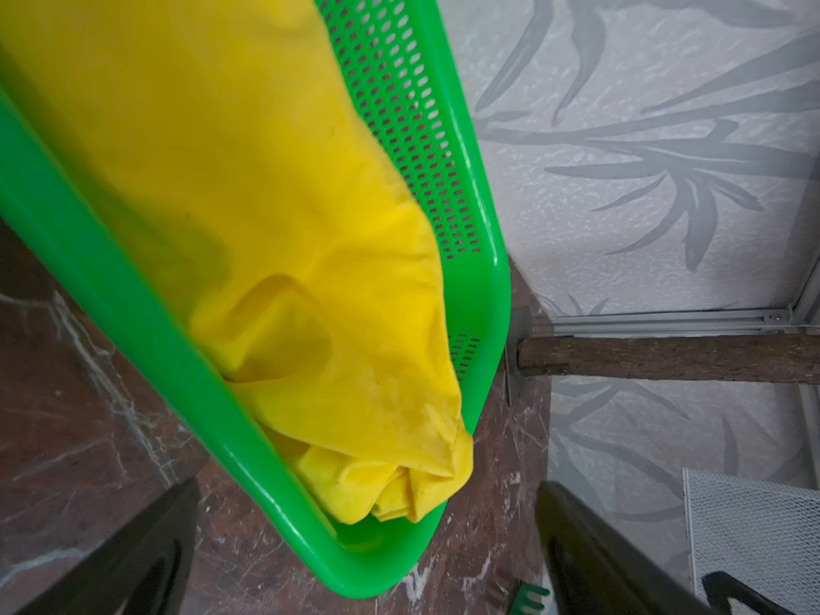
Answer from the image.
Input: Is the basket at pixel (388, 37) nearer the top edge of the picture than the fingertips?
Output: yes
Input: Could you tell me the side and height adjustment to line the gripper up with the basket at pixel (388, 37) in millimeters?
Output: right 18, up 136
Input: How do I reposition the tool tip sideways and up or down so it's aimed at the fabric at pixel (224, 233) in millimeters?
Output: left 54, up 51
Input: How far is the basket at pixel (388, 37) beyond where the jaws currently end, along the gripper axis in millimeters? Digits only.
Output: 232
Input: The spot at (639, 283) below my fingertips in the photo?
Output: no
